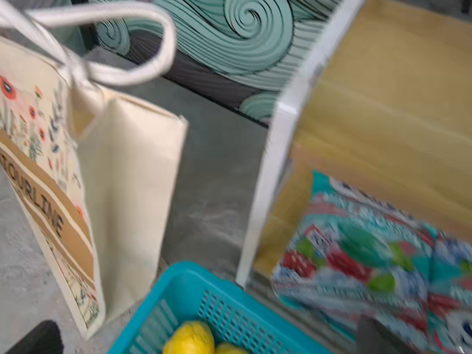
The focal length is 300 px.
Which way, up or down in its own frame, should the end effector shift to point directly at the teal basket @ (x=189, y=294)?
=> down
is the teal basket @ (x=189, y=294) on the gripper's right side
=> no
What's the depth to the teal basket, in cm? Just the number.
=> 37.2
